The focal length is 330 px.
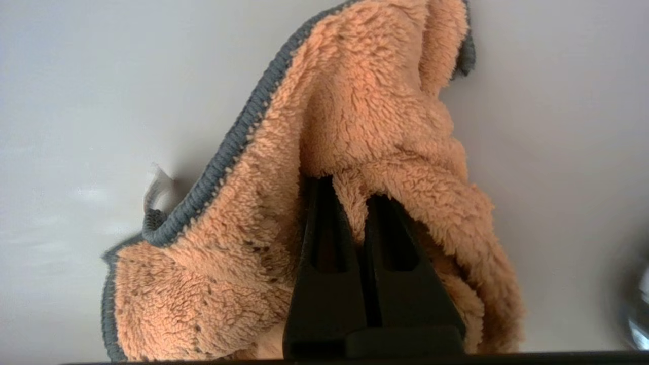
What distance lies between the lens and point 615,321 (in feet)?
0.337

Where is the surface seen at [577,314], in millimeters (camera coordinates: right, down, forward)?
(82, 42, 105)

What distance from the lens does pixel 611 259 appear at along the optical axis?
0.099 meters

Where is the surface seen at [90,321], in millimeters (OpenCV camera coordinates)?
(-108, 63, 148)

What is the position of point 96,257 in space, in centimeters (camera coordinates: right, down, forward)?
(-9.9, 3.2, 14.0)

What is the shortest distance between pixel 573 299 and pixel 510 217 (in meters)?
0.034

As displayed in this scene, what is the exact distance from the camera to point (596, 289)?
0.102 meters

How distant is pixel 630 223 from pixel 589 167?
21mm

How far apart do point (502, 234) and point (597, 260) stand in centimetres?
2.8

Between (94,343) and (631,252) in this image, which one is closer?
(631,252)

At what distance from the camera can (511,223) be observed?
10.3 centimetres

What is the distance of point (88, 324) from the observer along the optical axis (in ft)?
0.487

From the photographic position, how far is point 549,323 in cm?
10.7

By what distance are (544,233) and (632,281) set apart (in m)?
0.030

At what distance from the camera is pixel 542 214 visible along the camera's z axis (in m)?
0.100

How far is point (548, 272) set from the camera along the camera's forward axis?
0.340 ft

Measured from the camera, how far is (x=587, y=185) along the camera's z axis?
95 mm

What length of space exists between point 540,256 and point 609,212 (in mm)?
23

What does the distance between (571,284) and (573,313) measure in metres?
0.011

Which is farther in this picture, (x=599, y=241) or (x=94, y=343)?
(x=94, y=343)
